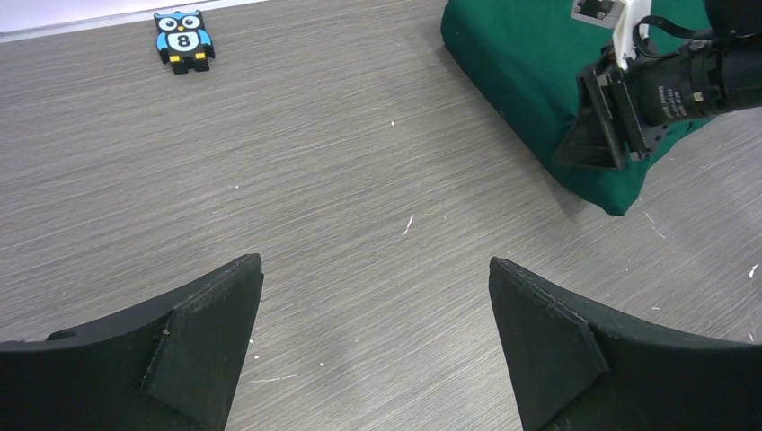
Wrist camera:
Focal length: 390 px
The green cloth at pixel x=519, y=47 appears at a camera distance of 0.440 m.
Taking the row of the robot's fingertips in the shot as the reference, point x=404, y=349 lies below it.
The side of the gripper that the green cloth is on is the right.
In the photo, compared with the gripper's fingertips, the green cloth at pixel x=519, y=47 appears higher.
